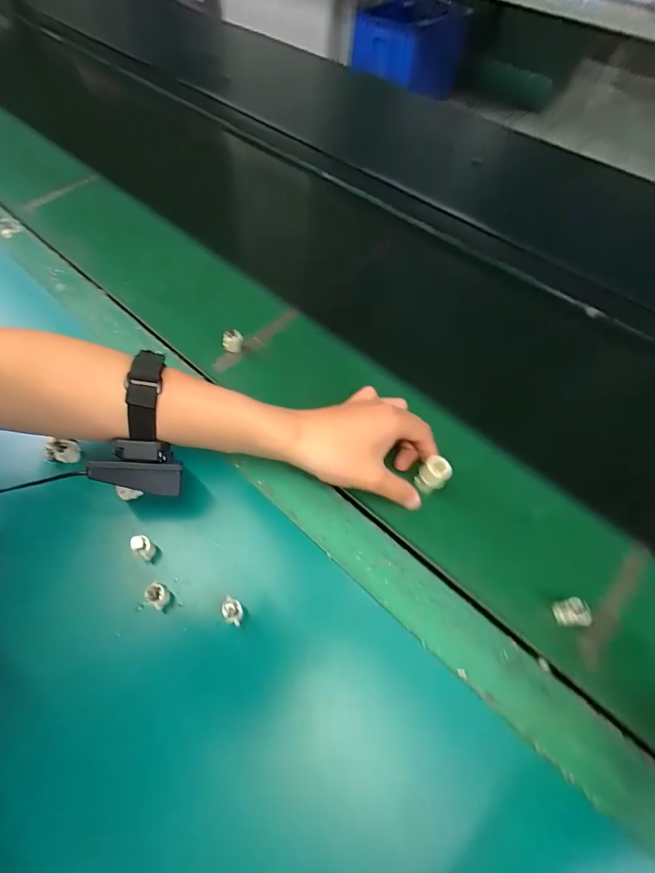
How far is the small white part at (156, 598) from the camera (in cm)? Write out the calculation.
Edges: (146, 587), (169, 606)
Physical span ≈ 2.3 cm
Span in the image = √((169 - 146)² + (606 - 587)²) = 30 px
Focal length ≈ 390 px
Distance from the camera = focal length · physical span / span in the image = 390 · 2.3 / 30 = 29.9 cm
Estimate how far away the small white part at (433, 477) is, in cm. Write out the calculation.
Edges: (417, 490), (447, 460)
Physical span ≈ 3.7 cm
Span in the image = √((447 - 417)² + (490 - 460)²) = 42 px
Distance from the camera = focal length · physical span / span in the image = 390 · 3.7 / 42 = 34.4 cm
